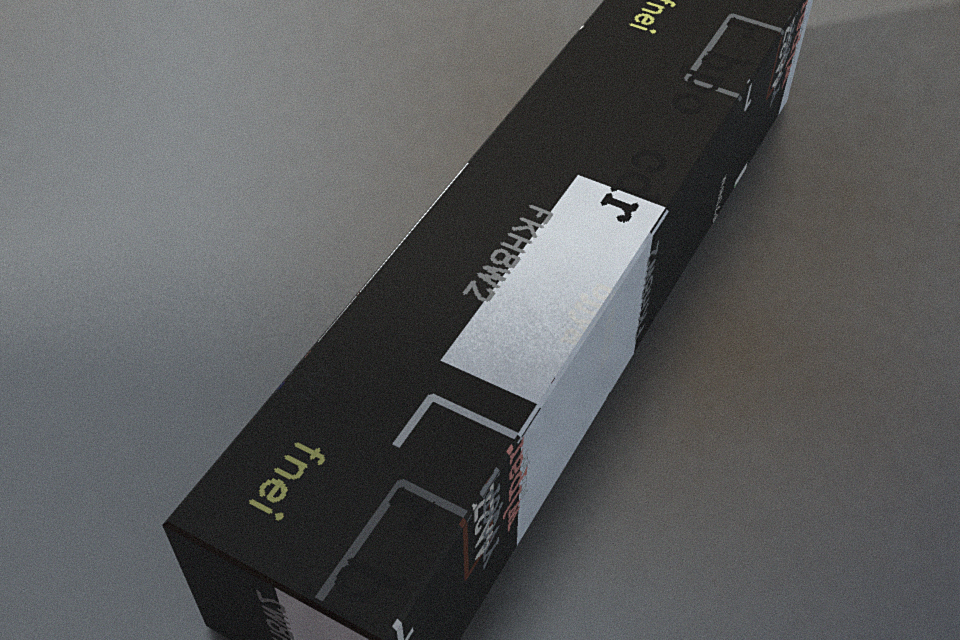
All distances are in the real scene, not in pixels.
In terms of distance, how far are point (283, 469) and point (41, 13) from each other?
222 mm

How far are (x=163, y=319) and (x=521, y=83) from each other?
0.13 meters

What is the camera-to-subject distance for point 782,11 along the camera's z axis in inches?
11.16

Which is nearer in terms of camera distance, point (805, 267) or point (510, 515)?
point (510, 515)

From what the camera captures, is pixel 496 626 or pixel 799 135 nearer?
pixel 496 626

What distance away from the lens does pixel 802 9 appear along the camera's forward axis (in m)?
0.29

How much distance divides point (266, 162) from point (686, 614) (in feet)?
0.54

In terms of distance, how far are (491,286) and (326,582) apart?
0.07 meters

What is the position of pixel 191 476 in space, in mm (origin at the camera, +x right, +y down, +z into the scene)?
(-62, 34, 245)

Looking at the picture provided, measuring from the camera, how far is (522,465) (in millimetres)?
211

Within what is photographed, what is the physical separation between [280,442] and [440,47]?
17.6cm

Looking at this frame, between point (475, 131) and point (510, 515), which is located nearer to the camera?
point (510, 515)

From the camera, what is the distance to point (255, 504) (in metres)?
0.19

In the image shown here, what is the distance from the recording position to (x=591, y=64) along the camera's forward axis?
270 millimetres

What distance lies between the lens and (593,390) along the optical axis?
24.1 cm

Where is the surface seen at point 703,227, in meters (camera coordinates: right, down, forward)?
(0.056, -0.023, 0.283)

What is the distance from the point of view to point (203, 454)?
9.78 inches

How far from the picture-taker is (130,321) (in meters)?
0.27

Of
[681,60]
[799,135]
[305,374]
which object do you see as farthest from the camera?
[799,135]

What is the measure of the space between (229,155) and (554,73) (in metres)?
0.10

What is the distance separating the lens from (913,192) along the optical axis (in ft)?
0.98

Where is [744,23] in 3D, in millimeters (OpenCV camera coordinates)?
(65, -73, 280)

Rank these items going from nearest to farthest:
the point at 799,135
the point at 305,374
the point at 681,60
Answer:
the point at 305,374 < the point at 681,60 < the point at 799,135
